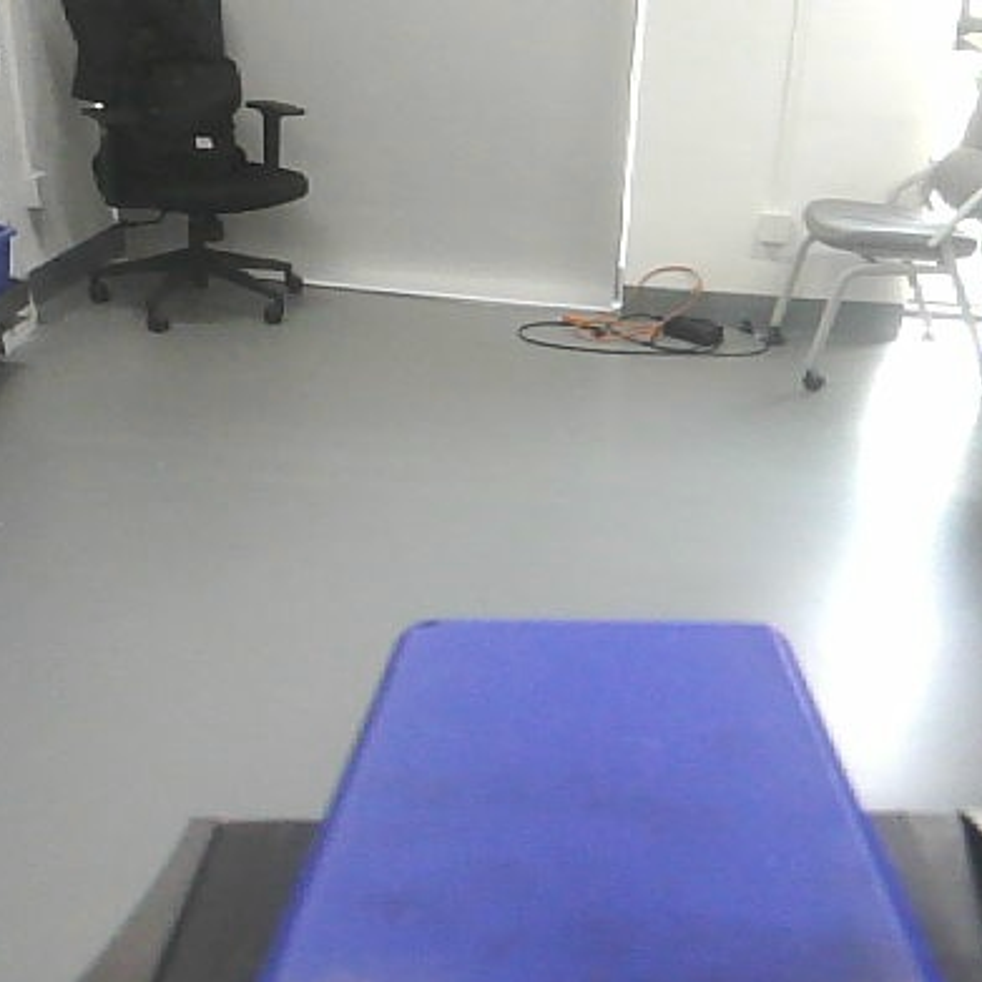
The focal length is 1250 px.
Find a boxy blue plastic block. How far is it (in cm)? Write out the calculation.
Pixel: (598, 955)
Edge pixels: (290, 914), (910, 914)
Apparent size = 910 − 290 = 620 px
Real size ≈ 3.9 cm
Depth = focal length × real size / apparent size = 1250 × 3.9 / 620 = 7.9 cm
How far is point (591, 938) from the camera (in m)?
0.08
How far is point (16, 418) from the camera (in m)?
2.95
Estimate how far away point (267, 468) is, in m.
2.80
